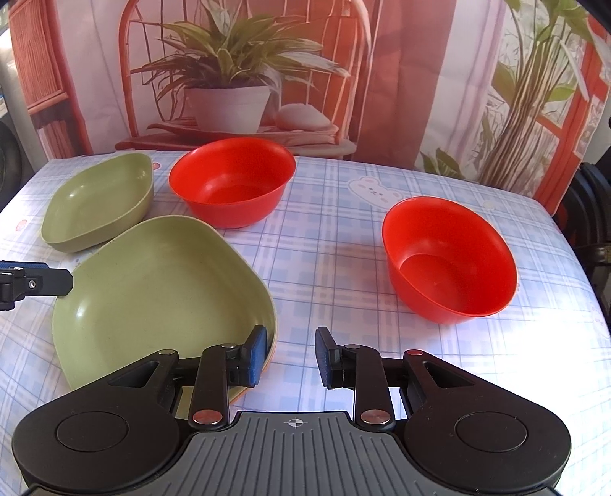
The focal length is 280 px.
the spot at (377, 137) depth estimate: 44.1 cm
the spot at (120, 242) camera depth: 18.3 cm
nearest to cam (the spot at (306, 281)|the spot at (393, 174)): the spot at (306, 281)
